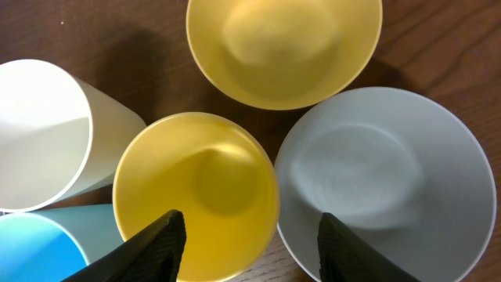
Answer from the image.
[request] How far ahead along the tool axis is the yellow bowl seen at (196, 168) from the TCP? Reply in plain English.
[reply] 7.4 cm forward.
[request] The yellow bowl seen at (196, 168) - right of the hand or not? Return a boolean.
[reply] False
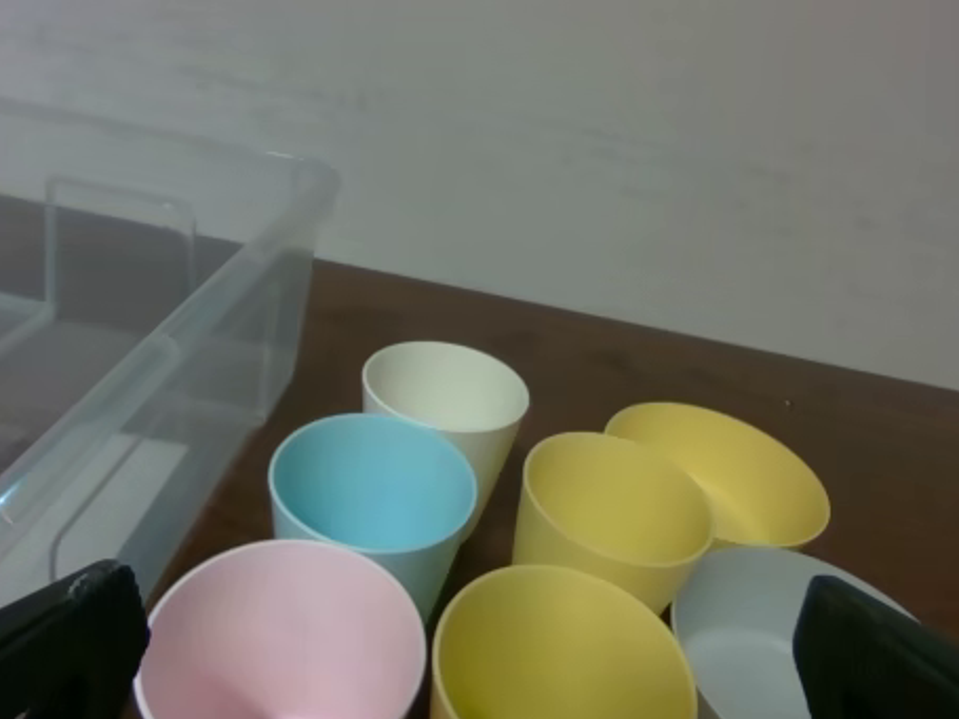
[request] How far ahead along the tool axis is the container seen at (51, 256) from the TCP? Reply in plain English.
[reply] 35.4 cm forward.
[request] The pink cup seen at (281, 673) - right of the hand or not? Return a boolean.
[reply] False
